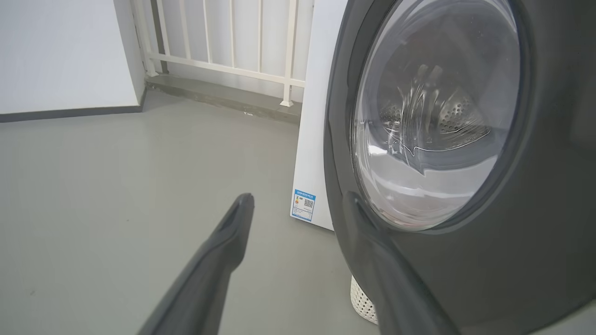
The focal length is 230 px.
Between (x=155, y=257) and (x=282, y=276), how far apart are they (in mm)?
321

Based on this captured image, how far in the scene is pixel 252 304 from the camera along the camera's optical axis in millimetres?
511

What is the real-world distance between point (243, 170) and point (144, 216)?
368 millimetres

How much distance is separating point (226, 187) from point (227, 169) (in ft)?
0.35

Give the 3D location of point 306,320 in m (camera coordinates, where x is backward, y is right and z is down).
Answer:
(-0.508, 0.019, 0.326)

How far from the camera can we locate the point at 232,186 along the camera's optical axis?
2.635 feet

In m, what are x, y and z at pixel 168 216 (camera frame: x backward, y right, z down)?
(-0.651, -0.377, 0.114)

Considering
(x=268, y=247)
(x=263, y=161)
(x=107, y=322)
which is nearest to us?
(x=107, y=322)

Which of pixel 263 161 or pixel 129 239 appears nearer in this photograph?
pixel 129 239

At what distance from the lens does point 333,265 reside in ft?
2.07

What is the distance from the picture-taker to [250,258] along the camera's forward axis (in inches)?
23.65

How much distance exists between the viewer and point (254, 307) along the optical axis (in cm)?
50.9

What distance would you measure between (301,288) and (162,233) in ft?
1.31

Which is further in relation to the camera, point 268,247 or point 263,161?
point 263,161

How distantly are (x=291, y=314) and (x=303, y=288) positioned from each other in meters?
0.07

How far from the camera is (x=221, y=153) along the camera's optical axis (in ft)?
3.13

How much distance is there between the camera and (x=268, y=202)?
0.77 meters

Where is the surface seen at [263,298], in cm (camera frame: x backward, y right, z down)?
(-52.8, -8.1, 28.4)

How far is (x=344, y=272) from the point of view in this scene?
0.62 m

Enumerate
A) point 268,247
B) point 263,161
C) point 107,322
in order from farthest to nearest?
1. point 263,161
2. point 268,247
3. point 107,322

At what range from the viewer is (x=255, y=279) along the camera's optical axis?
558 millimetres

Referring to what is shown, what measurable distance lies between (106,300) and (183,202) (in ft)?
1.03
